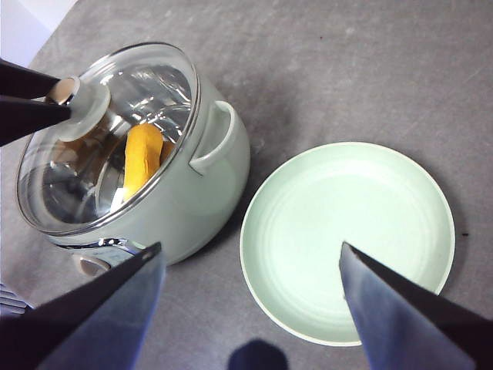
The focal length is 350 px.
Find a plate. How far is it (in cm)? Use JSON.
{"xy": [362, 194], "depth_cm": 35.7}
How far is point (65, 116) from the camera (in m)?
0.320
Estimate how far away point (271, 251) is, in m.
0.371
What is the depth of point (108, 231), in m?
0.312
